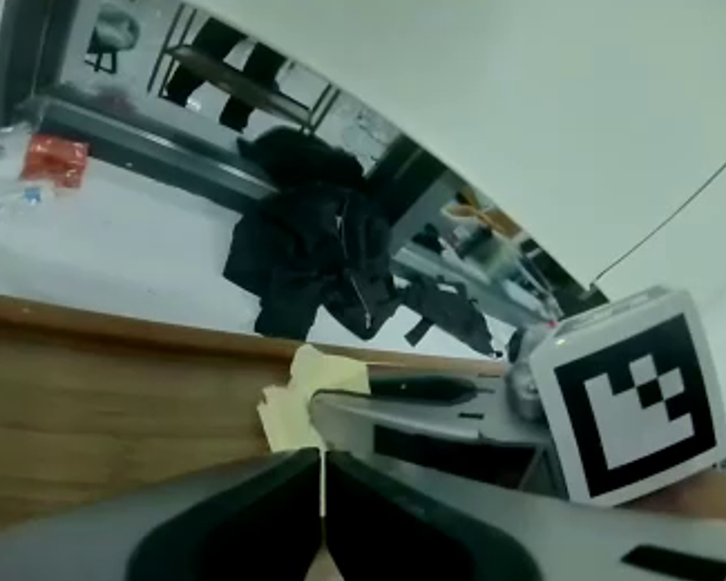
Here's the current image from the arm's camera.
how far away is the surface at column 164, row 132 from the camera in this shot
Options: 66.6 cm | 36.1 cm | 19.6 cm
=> 66.6 cm
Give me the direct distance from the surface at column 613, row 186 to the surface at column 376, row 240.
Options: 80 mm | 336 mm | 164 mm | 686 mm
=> 686 mm
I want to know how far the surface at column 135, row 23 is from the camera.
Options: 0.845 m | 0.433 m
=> 0.845 m
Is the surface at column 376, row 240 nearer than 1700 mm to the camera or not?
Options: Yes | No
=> Yes
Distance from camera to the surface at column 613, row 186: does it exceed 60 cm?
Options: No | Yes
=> Yes
